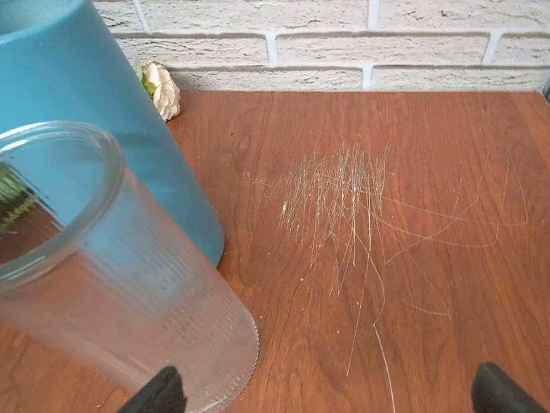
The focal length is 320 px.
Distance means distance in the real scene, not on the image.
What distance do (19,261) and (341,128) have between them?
366mm

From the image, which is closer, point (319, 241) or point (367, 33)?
point (319, 241)

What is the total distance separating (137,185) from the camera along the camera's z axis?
0.447 feet

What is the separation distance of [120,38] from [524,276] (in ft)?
1.911

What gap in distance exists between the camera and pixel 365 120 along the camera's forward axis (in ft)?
1.375

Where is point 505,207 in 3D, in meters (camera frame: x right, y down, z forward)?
(0.248, 0.001, 0.308)

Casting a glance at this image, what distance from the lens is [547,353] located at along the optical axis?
22.8cm

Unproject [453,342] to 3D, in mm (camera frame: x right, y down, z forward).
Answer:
(147, 105, 246)

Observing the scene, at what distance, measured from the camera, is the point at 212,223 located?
304 millimetres

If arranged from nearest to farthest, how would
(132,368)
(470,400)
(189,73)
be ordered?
(132,368)
(470,400)
(189,73)

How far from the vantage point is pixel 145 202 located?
14.0 cm

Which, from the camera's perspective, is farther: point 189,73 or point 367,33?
point 189,73

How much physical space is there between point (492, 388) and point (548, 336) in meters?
0.234

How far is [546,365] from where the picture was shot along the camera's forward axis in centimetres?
22.3

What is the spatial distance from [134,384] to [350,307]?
169 mm

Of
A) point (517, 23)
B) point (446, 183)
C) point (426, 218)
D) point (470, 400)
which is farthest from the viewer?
point (517, 23)

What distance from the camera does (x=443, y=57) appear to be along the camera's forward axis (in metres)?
0.429

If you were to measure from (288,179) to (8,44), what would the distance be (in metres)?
0.261

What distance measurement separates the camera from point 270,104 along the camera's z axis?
46.7 cm

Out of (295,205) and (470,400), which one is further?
(295,205)

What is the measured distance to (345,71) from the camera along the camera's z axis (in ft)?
1.554

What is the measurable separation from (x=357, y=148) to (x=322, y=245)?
13.8cm

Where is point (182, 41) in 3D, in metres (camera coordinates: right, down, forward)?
(-0.128, -0.224, 0.488)
